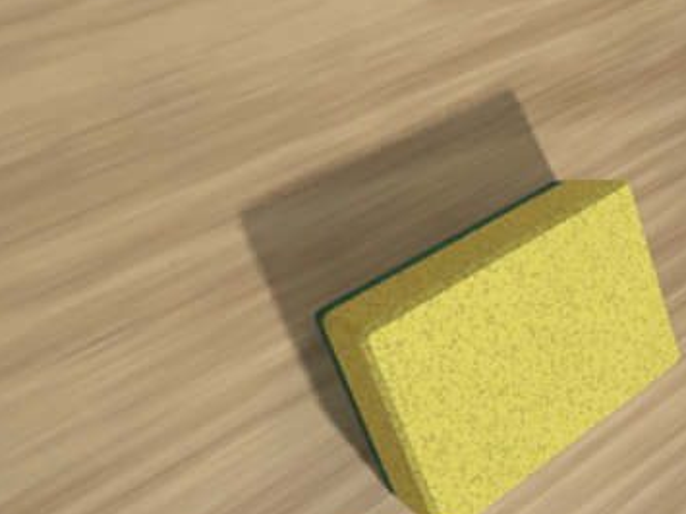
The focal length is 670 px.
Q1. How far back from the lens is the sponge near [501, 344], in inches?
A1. It's about 7.6 inches away.

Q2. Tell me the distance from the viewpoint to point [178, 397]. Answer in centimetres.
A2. 19.0 centimetres, roughly.

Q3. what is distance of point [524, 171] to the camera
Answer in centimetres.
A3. Maybe 23.2 centimetres.

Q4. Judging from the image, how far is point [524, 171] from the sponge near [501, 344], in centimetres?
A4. Close to 7.1 centimetres.

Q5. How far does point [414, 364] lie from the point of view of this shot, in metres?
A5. Its depth is about 0.181 metres.

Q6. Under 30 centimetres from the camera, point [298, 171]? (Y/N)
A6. Y

